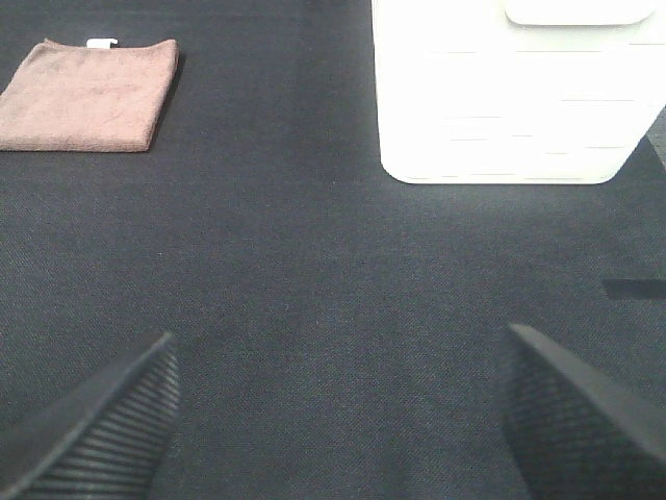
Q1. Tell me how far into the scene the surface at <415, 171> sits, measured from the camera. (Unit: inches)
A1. Approximately 18.4 in

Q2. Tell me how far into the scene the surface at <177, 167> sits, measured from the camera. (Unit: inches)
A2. Approximately 19.6 in

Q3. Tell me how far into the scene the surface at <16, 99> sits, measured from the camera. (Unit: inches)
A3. Approximately 21.5 in

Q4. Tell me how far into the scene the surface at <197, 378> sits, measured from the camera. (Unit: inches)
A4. Approximately 14.4 in

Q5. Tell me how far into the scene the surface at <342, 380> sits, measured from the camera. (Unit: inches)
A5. Approximately 14.3 in

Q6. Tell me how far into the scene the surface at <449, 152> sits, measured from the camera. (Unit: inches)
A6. Approximately 17.4 in

